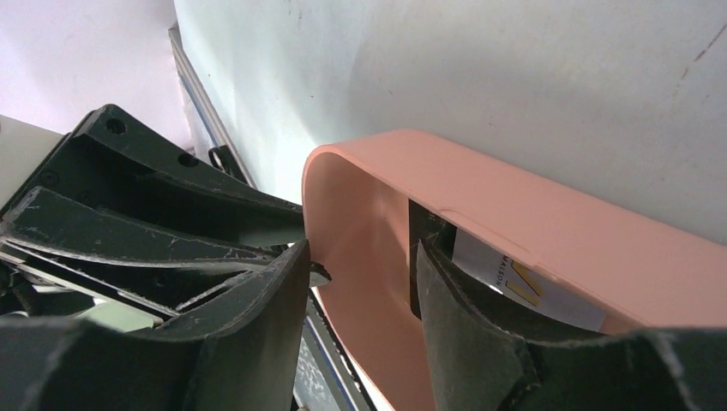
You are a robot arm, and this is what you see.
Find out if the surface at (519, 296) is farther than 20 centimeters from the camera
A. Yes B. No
B.
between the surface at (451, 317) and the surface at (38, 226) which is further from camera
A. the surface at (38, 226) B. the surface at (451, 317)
A.
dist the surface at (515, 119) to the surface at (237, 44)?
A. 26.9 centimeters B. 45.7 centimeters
A.
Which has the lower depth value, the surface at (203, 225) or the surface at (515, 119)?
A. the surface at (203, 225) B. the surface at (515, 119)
B.
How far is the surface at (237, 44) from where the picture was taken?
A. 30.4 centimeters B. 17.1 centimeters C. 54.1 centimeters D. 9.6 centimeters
A.
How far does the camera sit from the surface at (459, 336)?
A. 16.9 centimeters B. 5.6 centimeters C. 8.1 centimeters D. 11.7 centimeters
C.
